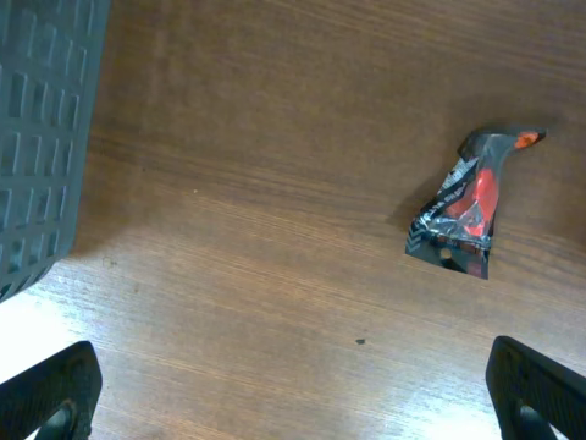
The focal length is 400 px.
1. Given pixel [23, 22] and pixel [116, 169], return the one farther from the camera.
pixel [116, 169]
2. Guess how far pixel [29, 186] is from the lens.
0.276 m
3. Give me the direct distance from pixel [160, 264] to pixel [29, 186].
0.131 m
4. How distant is pixel [116, 169] from pixel [540, 207]?
0.386 m
5. Work out how far pixel [23, 22] is from pixel [548, 55].
0.398 m
6. What distance is pixel [540, 207] from the camera at?
0.349 m
7. In this picture, how far from the camera is pixel [160, 264]?
0.373 m
8. From where this photo was taken, how far away is pixel [548, 55]?
0.338 m
